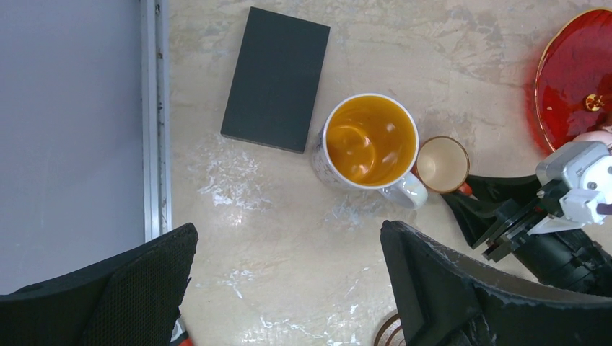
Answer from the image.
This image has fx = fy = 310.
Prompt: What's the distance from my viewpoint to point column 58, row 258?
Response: 0.259 m

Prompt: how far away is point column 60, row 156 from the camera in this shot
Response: 0.266 m

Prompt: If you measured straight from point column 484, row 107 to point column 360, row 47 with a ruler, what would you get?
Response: 0.186 m

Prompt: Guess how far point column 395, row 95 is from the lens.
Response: 0.405 m

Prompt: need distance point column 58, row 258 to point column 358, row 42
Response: 0.396 m

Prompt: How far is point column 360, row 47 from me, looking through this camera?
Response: 0.404 m

